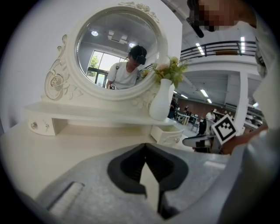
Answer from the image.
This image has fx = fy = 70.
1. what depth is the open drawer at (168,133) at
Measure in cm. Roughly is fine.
28 centimeters
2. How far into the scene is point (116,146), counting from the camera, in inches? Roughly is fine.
9 inches
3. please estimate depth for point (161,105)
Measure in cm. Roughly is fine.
31 centimeters
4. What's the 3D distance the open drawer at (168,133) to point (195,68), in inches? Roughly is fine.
122 inches
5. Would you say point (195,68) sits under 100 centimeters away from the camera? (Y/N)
N
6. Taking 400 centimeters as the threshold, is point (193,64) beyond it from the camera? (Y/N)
N
